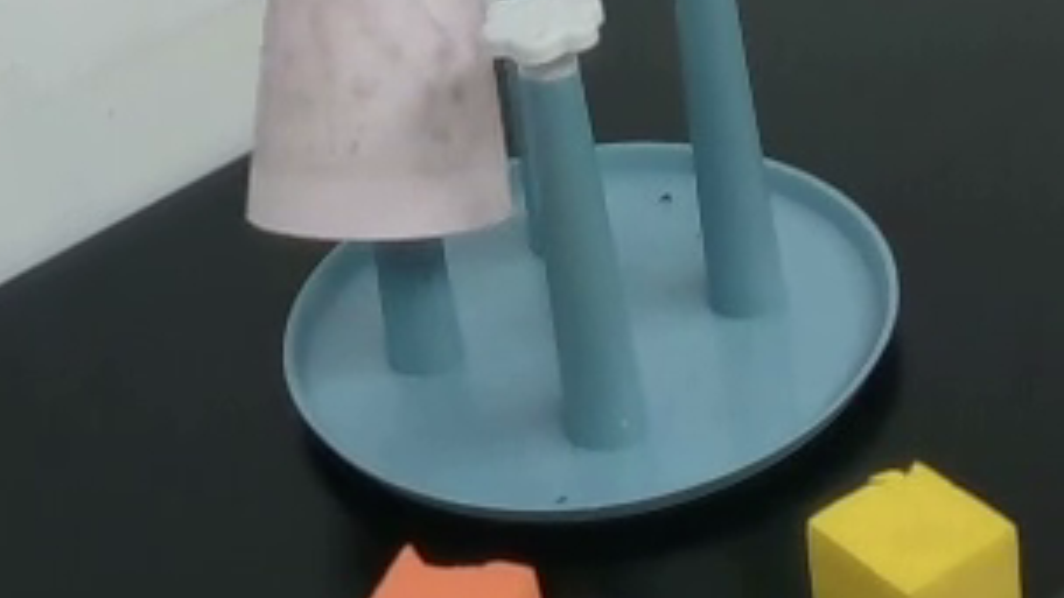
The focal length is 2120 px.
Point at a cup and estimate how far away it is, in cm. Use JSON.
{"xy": [372, 78], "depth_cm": 58.8}
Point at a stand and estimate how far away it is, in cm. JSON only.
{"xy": [792, 358], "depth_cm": 64.1}
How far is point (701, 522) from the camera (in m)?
0.588
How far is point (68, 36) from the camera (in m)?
0.782
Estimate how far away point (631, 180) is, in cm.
75.1
